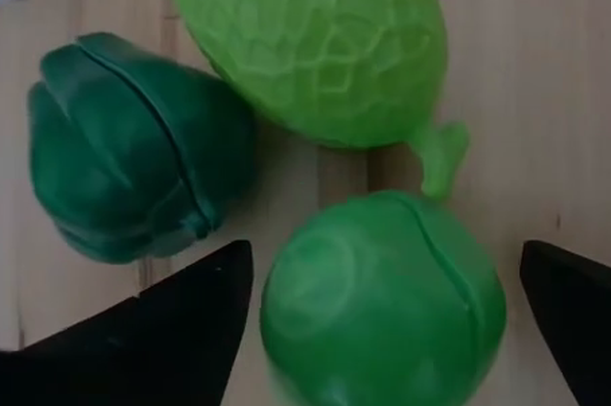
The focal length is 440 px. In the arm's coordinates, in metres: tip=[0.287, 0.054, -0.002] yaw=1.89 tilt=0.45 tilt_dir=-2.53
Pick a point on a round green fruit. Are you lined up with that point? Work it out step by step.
Round green fruit: at (380, 305)
Going straight down, the gripper lands at: (390, 264)
Error right in the image ≈ 0.000 m
Error up in the image ≈ -0.004 m
Image right, in the arm's axes = (cos(yaw), sin(yaw)) = (cos(1.89), sin(1.89)) = (-0.314, 0.949)
Image up, in the arm's axes = (-sin(yaw), cos(yaw)) = (-0.949, -0.314)
Move = error right × image right + error up × image up = 0.000 × (-0.314, 0.949) + (-0.004) × (-0.949, -0.314) = (0.004, 0.001) m
New position = tip + move = (0.287, 0.054) + (0.004, 0.001) = (0.291, 0.055) m
Distance to move = √(0.004² + 0.001²) = 0.004 m
Lined up (within 0.02 m)? 0.004 < 0.02, so yes
